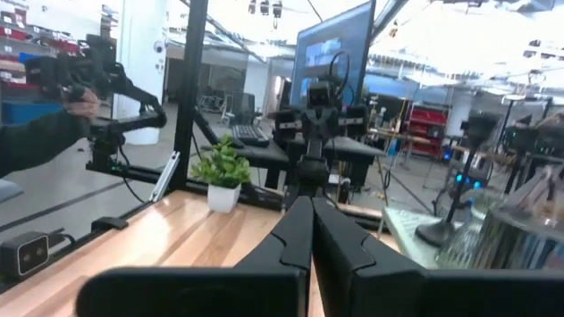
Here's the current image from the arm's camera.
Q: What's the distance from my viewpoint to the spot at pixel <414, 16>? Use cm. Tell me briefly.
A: 422 centimetres.
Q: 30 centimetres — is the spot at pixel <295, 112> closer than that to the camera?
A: No
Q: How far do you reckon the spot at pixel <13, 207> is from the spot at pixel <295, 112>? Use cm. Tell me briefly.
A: It's about 251 centimetres.
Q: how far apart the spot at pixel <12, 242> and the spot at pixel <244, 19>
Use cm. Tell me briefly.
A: My estimate is 463 centimetres.
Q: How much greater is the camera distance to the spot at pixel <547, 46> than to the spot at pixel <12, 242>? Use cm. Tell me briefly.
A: That's about 358 centimetres.
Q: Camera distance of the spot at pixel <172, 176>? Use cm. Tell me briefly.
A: Maybe 80 centimetres.
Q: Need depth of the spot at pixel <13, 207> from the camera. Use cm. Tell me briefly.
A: 212 centimetres from the camera.
